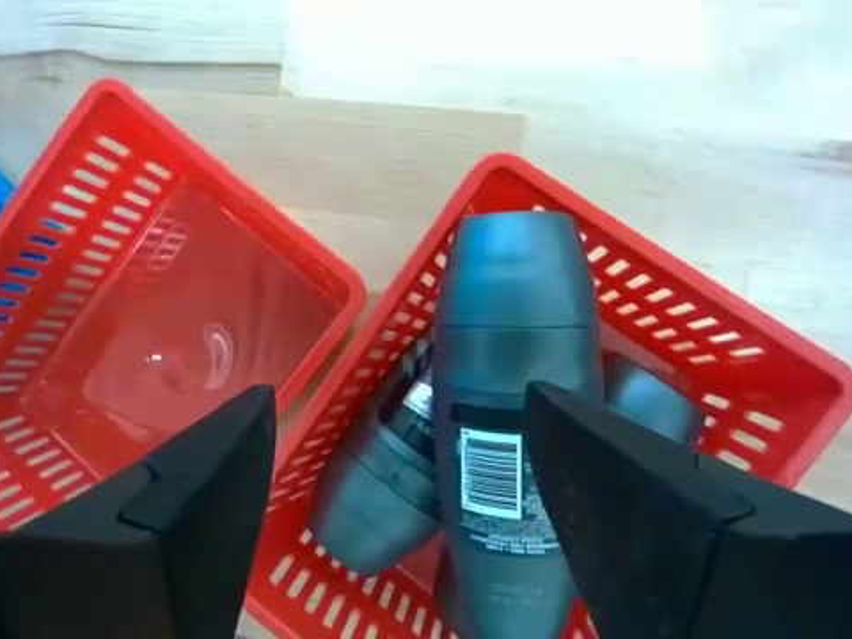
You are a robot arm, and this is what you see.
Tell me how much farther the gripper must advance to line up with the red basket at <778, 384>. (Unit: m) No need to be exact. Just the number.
0.05

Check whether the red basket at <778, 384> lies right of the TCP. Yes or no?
yes

